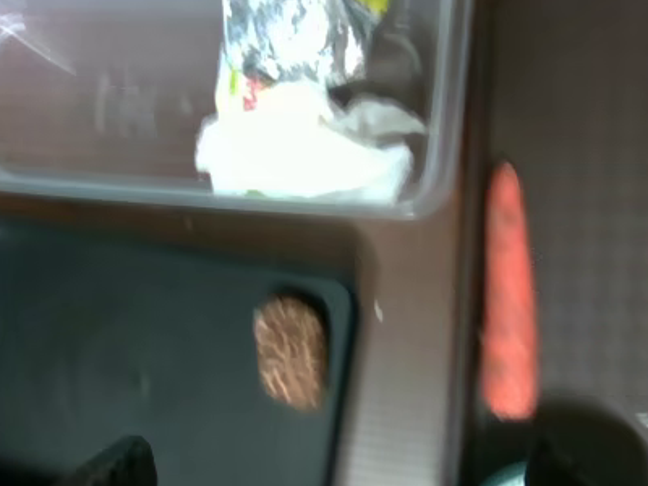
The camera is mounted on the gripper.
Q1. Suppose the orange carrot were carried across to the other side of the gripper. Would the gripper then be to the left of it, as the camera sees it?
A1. No.

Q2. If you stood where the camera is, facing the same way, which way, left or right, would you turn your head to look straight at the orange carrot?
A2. Right.

